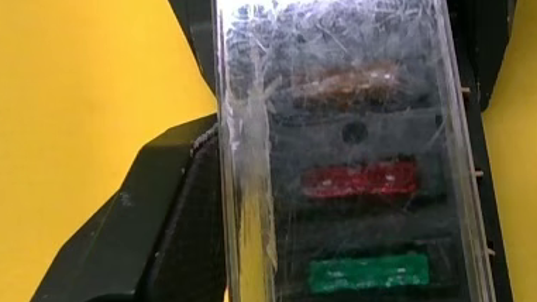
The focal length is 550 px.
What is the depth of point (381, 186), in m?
0.085
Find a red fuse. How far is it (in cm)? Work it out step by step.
Pixel: (391, 179)
Edges: (302, 181), (416, 177)
Size in the image = sqrt((416 - 302)**2 + (181 - 177)**2) = 114 px
True size ~ 1.8 cm
Distance = focal length * true size / size in the image = 550 * 1.8 / 114 = 8.7 cm
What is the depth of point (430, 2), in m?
0.097
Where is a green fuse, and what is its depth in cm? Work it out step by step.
Pixel: (409, 268)
Edges: (310, 277), (429, 268)
Size in the image = sqrt((429 - 310)**2 + (277 - 268)**2) = 119 px
True size ~ 1.9 cm
Distance = focal length * true size / size in the image = 550 * 1.9 / 119 = 8.8 cm
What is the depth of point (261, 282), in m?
0.086
